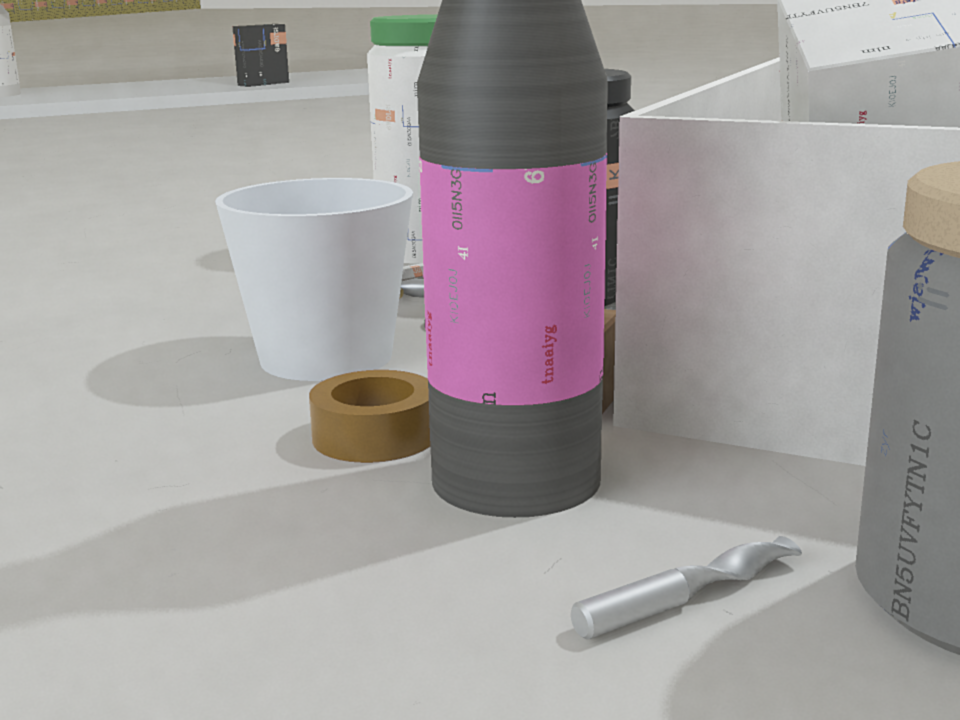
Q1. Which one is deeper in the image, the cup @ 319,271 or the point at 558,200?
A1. cup @ 319,271

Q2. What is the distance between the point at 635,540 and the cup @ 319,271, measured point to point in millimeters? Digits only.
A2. 191

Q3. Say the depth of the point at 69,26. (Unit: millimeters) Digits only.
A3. 3985

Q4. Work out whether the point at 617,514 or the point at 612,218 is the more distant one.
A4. point at 612,218

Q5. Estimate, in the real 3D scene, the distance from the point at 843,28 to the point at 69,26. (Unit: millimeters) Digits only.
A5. 4064

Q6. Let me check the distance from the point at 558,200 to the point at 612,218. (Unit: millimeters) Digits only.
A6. 243

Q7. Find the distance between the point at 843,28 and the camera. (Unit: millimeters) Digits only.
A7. 397

